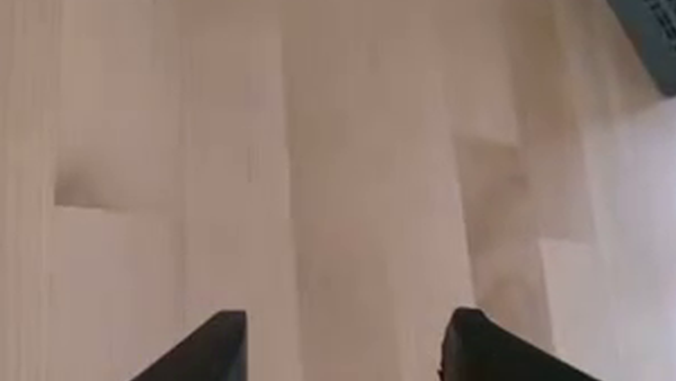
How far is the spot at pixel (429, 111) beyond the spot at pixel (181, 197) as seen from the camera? 89 millimeters.
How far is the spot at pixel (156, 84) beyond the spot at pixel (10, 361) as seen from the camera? 63 millimeters.
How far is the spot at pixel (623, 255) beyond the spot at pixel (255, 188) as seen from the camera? 115 millimeters.
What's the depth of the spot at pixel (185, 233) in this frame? 270 millimeters.
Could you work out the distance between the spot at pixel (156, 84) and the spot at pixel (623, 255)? 269 millimeters.
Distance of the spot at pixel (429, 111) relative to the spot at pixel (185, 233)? 148 millimeters.
